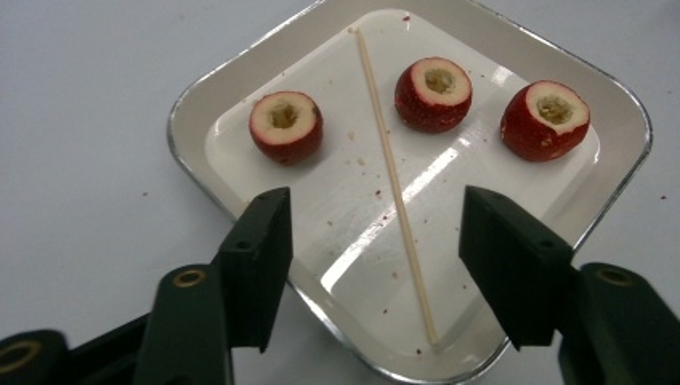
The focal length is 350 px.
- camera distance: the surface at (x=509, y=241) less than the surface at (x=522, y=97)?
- yes
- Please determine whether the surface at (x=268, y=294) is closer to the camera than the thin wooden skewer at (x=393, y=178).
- yes
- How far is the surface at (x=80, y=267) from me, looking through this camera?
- about 0.132 meters
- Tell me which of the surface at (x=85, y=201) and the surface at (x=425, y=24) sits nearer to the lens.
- the surface at (x=85, y=201)
